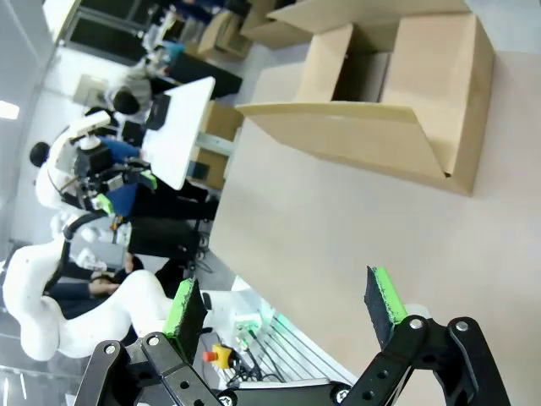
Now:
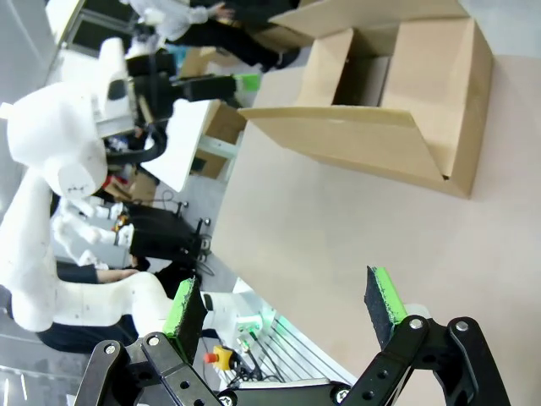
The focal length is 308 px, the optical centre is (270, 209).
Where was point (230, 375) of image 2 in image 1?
[229, 373]
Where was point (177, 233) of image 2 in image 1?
[174, 231]
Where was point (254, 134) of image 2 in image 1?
[252, 131]
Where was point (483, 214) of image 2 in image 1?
[484, 212]
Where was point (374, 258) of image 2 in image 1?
[374, 258]
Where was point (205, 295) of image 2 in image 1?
[204, 294]
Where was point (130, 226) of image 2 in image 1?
[128, 224]
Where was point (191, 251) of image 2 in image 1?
[189, 249]
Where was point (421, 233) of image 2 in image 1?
[422, 231]
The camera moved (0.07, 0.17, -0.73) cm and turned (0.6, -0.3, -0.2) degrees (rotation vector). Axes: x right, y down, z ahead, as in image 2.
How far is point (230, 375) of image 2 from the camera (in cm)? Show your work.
Same point in image 1: (229, 373)
Lens distortion: too large to triangulate
Depth: about 96.0 cm
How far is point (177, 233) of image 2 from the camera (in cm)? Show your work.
Same point in image 1: (174, 231)
Lens distortion: small
Corrected for the turn = (174, 231) rotated by (-0.6, 0.3, 0.2) degrees = (176, 234)
Disparity in x = 176 - 177 = -1 px, too small to triangulate
Depth: about 297.4 cm
